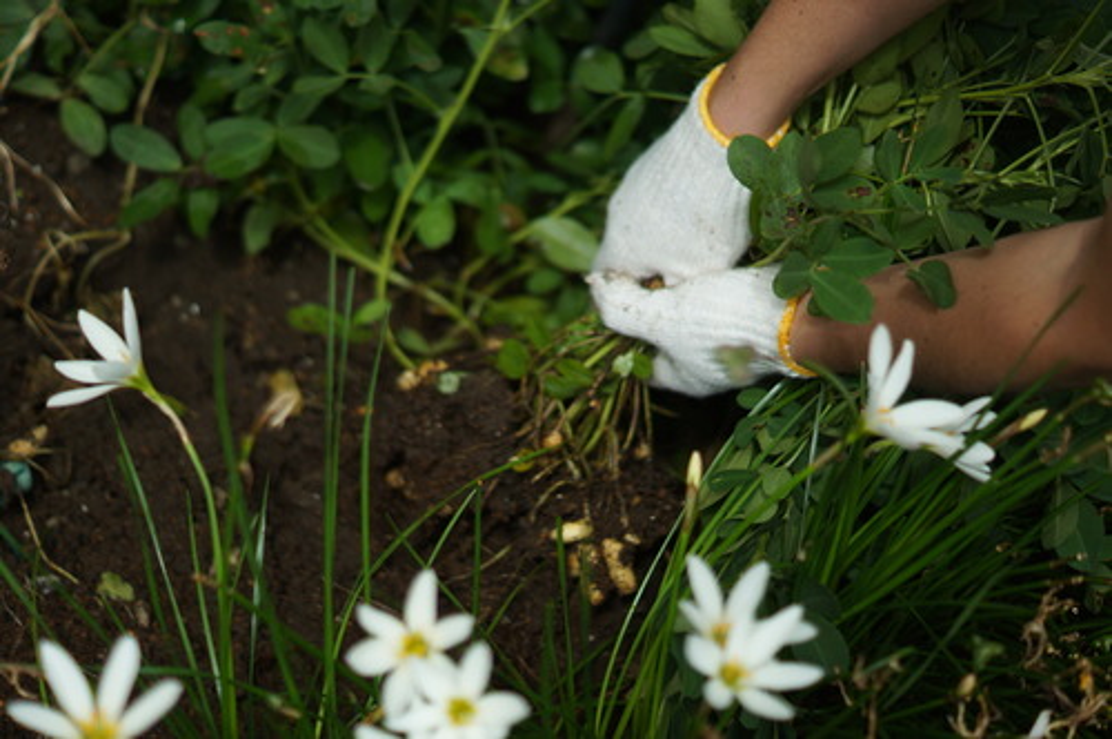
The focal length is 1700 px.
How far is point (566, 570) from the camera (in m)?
0.904
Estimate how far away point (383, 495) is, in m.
0.950
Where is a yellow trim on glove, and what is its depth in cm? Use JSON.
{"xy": [710, 123], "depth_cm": 88.2}
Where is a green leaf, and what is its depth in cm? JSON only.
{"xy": [937, 132], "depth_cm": 84.5}
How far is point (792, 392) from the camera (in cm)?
86.2
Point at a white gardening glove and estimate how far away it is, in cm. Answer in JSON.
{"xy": [703, 326], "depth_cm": 86.9}
